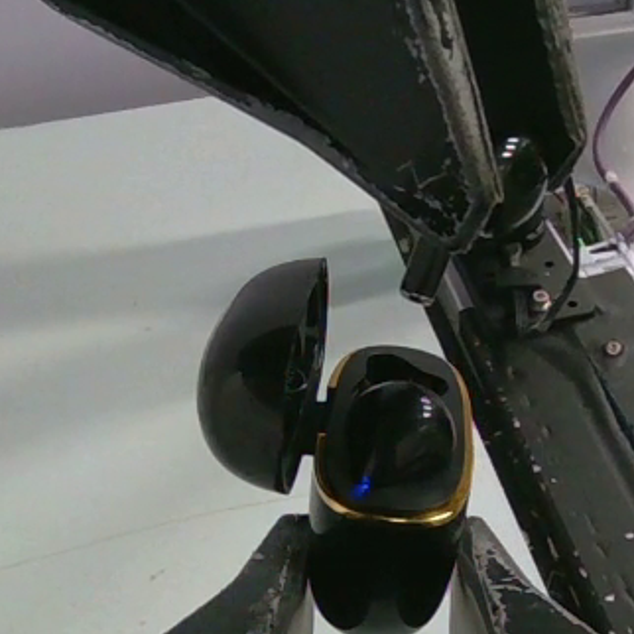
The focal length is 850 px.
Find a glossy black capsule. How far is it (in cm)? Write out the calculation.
Position in the image: (262, 359)
Edge pixels: (201, 365), (319, 377)
Size in the image = √((319 − 201)² + (377 − 365)²) = 119 px
Actual size ≈ 1.6 cm
Distance = focal length × actual size ÷ size in the image = 850 × 1.6 ÷ 119 = 11.4 cm
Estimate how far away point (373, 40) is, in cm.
11.2
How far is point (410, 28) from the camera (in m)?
0.11
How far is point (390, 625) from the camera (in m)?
0.12
